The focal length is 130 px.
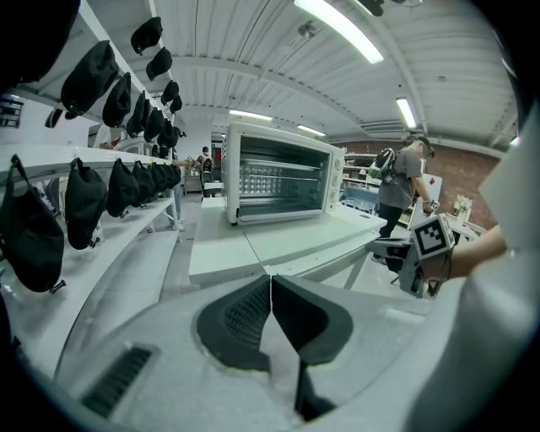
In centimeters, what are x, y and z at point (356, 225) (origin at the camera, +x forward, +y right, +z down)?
(41.5, 31.7, 4.6)

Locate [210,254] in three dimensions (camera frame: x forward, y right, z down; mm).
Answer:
(228, -115, 80)

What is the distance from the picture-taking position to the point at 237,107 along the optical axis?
3124mm

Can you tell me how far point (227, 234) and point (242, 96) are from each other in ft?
12.521

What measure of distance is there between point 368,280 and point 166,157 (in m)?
2.543

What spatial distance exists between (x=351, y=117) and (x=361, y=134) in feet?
4.029

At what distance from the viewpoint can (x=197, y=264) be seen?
0.647 ft

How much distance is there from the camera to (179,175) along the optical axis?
3.998 ft

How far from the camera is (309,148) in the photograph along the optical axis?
1.198 ft

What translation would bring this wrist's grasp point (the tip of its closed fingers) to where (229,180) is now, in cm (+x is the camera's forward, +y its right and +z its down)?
(19.1, -10.9, -13.5)

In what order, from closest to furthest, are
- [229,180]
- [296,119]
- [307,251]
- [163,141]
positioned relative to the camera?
[307,251] < [229,180] < [163,141] < [296,119]

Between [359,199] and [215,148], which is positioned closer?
[359,199]

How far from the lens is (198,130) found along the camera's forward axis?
12.021 ft

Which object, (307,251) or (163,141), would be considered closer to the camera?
(307,251)

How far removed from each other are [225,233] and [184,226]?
82.33 inches

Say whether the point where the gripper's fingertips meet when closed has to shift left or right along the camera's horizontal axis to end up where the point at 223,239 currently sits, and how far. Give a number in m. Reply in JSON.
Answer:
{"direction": "left", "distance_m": 0.117}

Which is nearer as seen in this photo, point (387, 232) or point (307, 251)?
point (307, 251)

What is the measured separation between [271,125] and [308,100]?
5.912 ft

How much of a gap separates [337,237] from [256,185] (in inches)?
16.27

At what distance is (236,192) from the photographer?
317mm

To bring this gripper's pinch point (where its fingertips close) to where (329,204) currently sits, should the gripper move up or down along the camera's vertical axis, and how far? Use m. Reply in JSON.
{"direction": "up", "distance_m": 0.087}

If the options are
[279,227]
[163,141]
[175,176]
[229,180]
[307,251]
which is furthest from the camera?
[175,176]

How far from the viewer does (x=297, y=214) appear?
1.343 ft

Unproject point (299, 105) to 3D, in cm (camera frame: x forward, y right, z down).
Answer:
(288.6, 81.0, -299.6)

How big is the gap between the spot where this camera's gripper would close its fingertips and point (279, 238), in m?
0.194

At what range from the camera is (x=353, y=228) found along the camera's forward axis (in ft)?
1.281

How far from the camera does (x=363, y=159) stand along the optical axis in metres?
3.543
